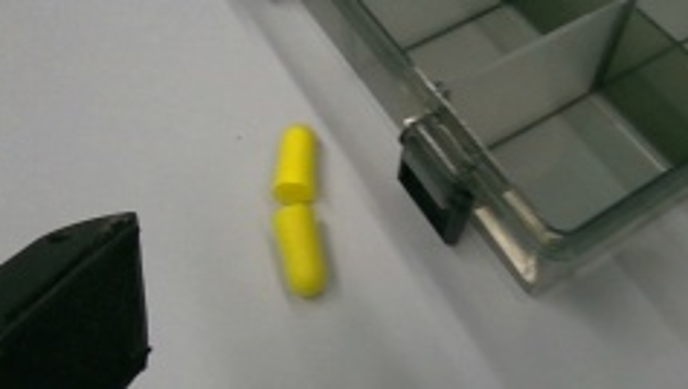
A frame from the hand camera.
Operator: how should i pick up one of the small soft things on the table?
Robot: pinch it gently around the middle
Operator: Need depth of the earplugs near 300,213 from the camera.
Robot: 7.0 inches
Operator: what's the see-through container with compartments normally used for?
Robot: it's used for keeping small items sorted and stored.
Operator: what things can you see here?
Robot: two yellow foam earplugs, a clear divided box
Operator: Any idea how far the earplugs near 300,213 is from the spot at 413,134?
Robot: 1.5 inches
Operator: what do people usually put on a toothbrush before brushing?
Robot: toothpaste
